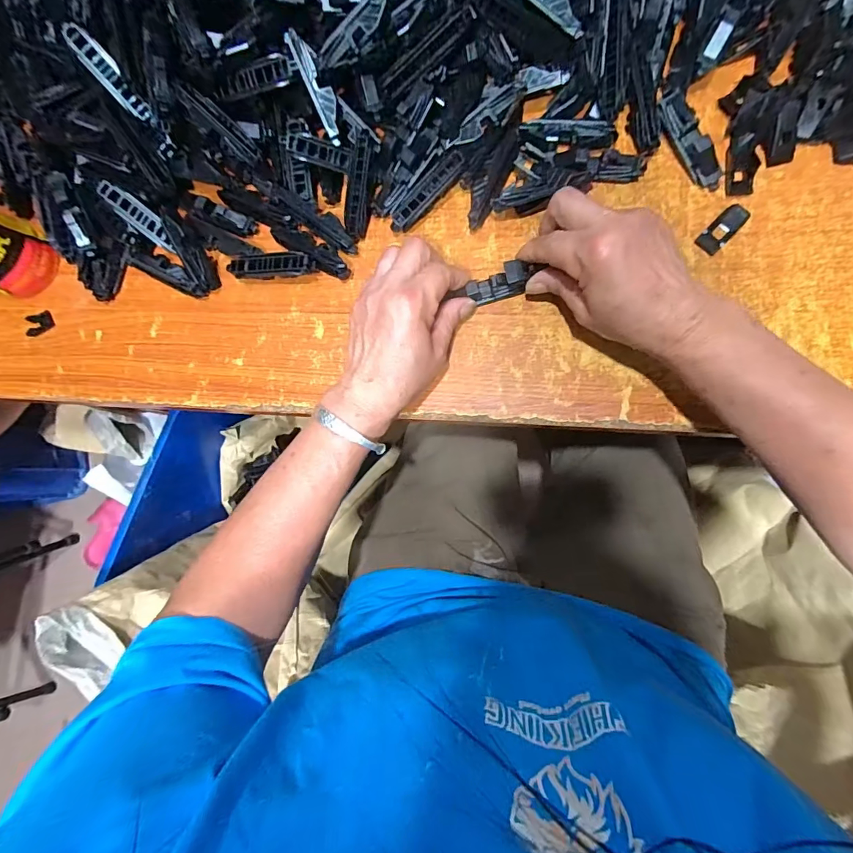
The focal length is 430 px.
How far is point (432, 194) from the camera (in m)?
0.359
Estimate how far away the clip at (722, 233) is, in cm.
33.5
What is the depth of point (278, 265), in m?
0.366
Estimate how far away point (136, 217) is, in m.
0.375
